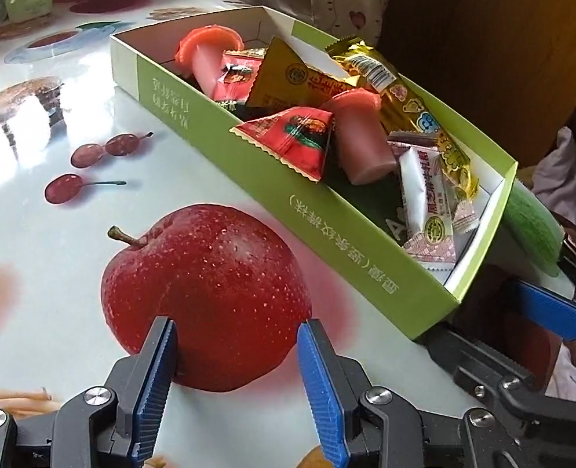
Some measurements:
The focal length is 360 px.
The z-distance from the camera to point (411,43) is 81 centimeters.
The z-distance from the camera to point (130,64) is 18 centimeters.
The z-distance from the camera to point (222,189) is 17 centimeters.
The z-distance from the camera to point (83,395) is 7 centimeters.
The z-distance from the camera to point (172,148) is 18 centimeters.
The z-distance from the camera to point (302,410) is 12 centimeters.
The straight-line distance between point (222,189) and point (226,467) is 13 centimeters.
